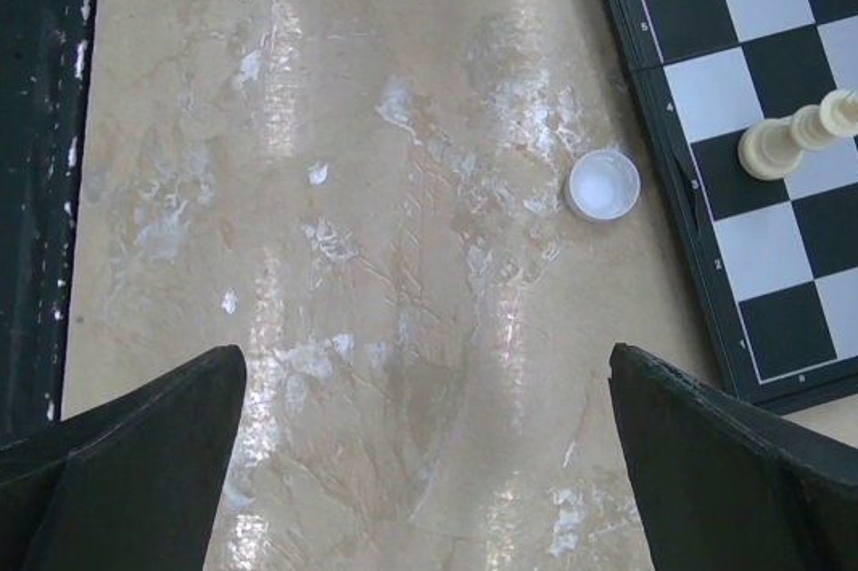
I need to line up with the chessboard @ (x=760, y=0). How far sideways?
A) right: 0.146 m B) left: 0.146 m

A) right: 0.146 m

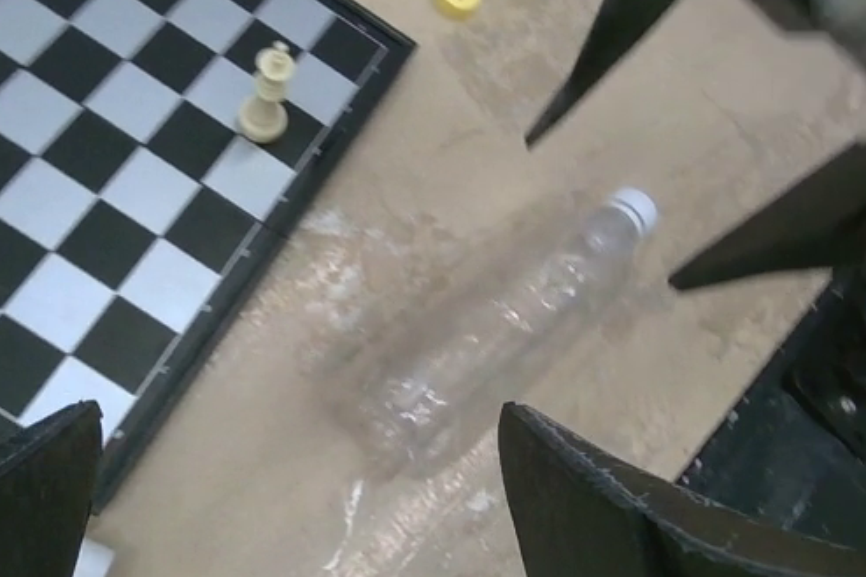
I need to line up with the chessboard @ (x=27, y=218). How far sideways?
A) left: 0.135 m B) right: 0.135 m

A) left: 0.135 m

